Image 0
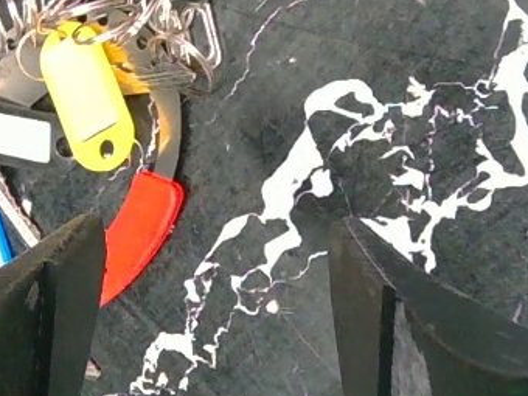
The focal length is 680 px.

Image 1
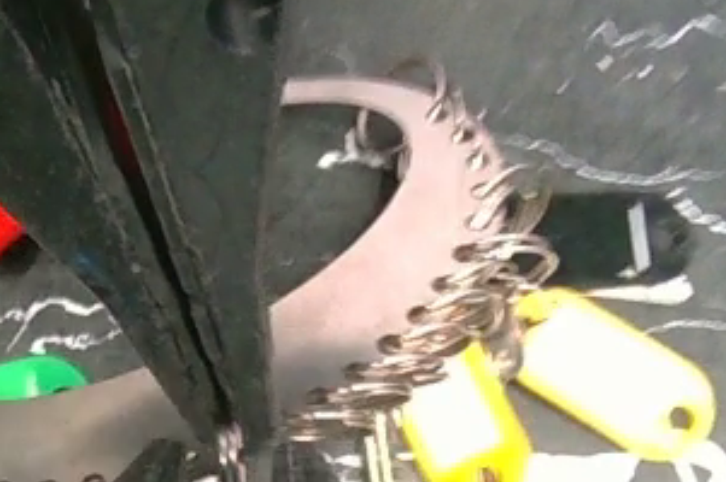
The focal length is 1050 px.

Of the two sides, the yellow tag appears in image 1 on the right.
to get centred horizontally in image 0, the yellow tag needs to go right.
